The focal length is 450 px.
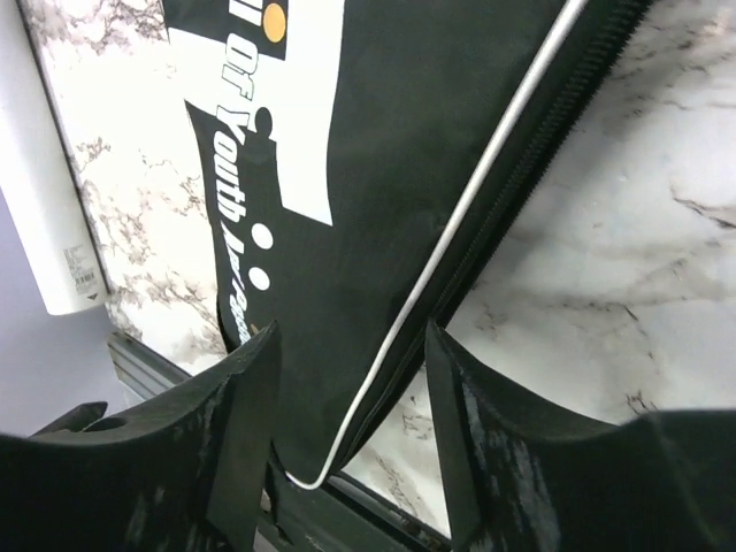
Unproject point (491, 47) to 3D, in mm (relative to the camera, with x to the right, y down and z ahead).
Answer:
(29, -55, 106)

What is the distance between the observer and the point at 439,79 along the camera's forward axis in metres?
0.120

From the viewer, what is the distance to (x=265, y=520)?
43.5cm

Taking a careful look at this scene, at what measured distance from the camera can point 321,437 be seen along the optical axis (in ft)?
0.843

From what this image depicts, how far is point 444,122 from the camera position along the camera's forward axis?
0.409 feet

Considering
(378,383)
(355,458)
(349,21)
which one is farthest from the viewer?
(355,458)

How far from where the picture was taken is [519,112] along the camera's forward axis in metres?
0.111

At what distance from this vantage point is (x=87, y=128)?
43.1 cm

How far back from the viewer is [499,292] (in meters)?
0.180

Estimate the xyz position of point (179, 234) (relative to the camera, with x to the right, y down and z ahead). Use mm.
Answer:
(-155, -36, 366)

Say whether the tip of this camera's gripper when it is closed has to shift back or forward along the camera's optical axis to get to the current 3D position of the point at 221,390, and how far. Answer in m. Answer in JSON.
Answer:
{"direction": "back", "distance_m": 0.056}

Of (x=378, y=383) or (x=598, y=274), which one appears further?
(x=378, y=383)

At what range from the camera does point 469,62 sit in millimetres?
112

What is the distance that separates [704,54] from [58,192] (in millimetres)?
572

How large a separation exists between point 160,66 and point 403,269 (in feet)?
0.824

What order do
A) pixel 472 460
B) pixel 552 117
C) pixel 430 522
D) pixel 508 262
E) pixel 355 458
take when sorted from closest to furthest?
1. pixel 472 460
2. pixel 552 117
3. pixel 508 262
4. pixel 430 522
5. pixel 355 458

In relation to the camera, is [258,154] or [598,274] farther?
[258,154]

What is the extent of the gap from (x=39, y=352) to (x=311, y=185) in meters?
0.601

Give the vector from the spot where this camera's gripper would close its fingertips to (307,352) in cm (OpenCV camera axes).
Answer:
(-2.5, 1.7, 7.5)

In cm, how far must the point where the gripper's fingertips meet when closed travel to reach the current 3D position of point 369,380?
6.0

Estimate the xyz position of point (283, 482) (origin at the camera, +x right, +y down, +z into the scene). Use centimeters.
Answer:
(-7.3, 17.1, 37.6)

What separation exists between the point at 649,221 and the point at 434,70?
0.079m

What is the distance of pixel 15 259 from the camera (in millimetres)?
548

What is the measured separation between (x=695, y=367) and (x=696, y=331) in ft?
0.040

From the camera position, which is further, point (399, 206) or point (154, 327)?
point (154, 327)

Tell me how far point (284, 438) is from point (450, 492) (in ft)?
0.652

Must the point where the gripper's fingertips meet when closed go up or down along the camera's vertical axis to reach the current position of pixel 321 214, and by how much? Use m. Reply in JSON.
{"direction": "up", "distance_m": 0.044}
